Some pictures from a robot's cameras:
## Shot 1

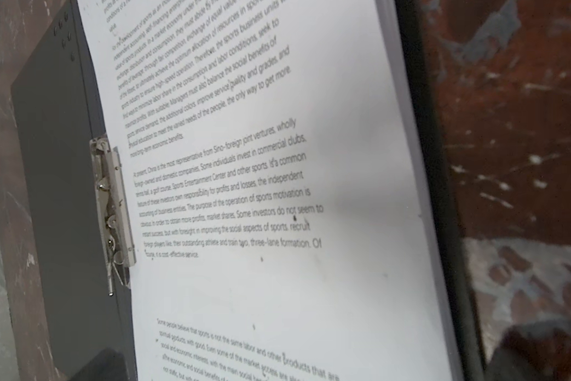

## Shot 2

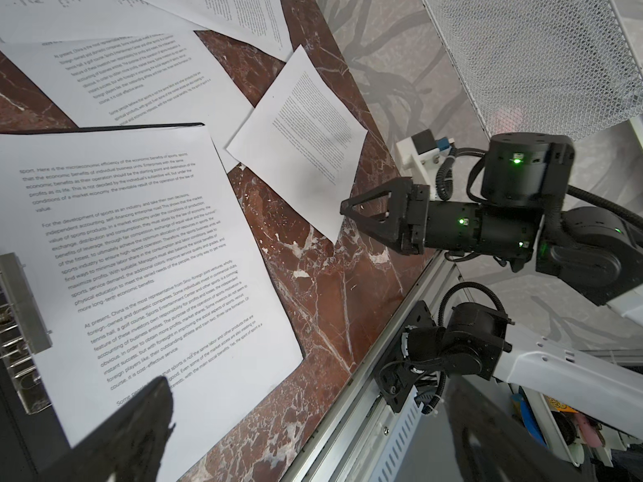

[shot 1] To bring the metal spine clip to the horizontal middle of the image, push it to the right.
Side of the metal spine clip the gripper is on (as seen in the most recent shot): right
